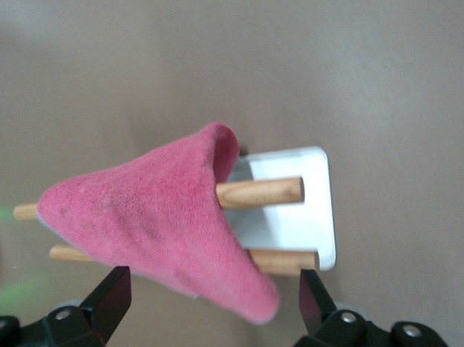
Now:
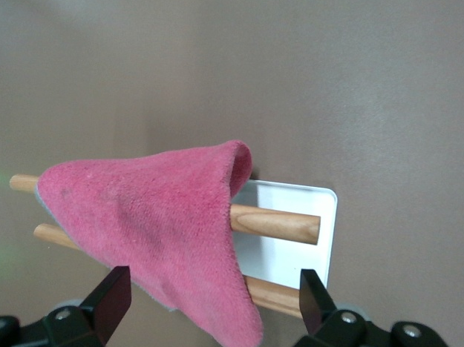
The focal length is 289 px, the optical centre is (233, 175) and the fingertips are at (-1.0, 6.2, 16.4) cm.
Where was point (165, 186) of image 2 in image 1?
[152, 182]
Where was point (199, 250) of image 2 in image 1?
[196, 235]
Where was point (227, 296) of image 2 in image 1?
[233, 270]
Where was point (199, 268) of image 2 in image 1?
[201, 250]
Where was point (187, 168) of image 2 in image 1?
[171, 161]
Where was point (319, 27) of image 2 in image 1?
out of view
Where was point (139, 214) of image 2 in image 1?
[135, 214]
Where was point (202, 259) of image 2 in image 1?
[201, 242]
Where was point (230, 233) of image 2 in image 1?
[221, 211]
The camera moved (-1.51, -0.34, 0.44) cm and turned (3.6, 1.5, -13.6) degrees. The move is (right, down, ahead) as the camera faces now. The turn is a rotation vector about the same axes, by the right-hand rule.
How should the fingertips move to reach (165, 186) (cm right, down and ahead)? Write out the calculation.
In image 1: (152, 182)
Lens distortion: small
Without the rotation = (152, 182) rotated by (-3.6, -1.5, 13.6) degrees = (142, 180)
Disparity in x = 142 - 165 = -23 px
Pixels from centre = 142 - 233 = -91 px
Depth = (focal length * move right - pixels from centre * move ahead) / disparity = (289 * (-1.51) - (-91) * 0.44) / (-23) = (-436.39 - (-40.04)) / (-23) = -396.35 / (-23) = 17.2 cm
Right of the camera = (x - centre x) * depth / focal length = (165 - 233) * 17.2 / 289 = -4.0 cm
Down from the camera = (y - centre y) * depth / focal length = (186 - 175) * 17.2 / 289 = 0.7 cm
From the fingertips = (right, down, depth) - fingertips = (-4.0, 0.7, 17.2) - (-1.0, 6.2, 16.4) = (-3.0, -5.5, 0.8) cm
Is that point where the fingertips would close? no
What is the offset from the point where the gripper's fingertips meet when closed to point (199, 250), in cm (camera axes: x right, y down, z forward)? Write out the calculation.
In image 1: (196, 235)
Lens distortion: small
Without the rotation = (196, 235) rotated by (-3.6, -1.5, 13.6) degrees = (172, 243)
Disparity in x = 172 - 199 = -27 px
Pixels from centre = 172 - 233 = -61 px
Depth = (focal length * move right - pixels from centre * move ahead) / disparity = (289 * (-1.51) - (-61) * 0.44) / (-27) = (-436.39 - (-26.84)) / (-27) = -409.55 / (-27) = 15.2 cm
Right of the camera = (x - centre x) * depth / focal length = (199 - 233) * 15.2 / 289 = -1.8 cm
Down from the camera = (y - centre y) * depth / focal length = (250 - 175) * 15.2 / 289 = 3.9 cm
From the fingertips = (right, down, depth) - fingertips = (-1.8, 3.9, 15.2) - (-1.0, 6.2, 16.4) = (-0.8, -2.3, -1.2) cm
Is that point where the fingertips would close? no
